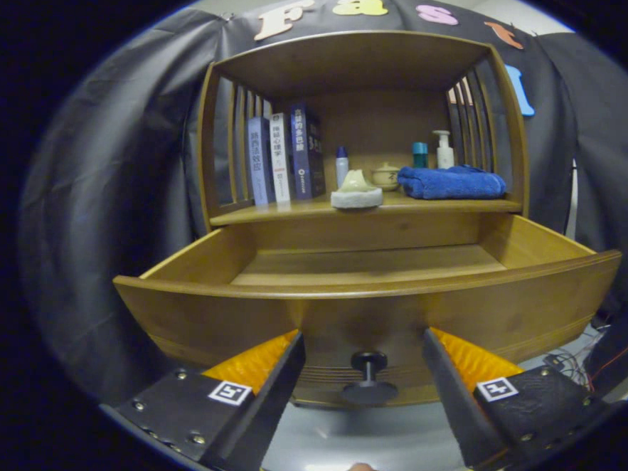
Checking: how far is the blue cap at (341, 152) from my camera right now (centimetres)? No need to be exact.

58 centimetres

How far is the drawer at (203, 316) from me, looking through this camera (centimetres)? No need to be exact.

16 centimetres

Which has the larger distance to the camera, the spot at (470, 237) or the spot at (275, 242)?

The spot at (275, 242)

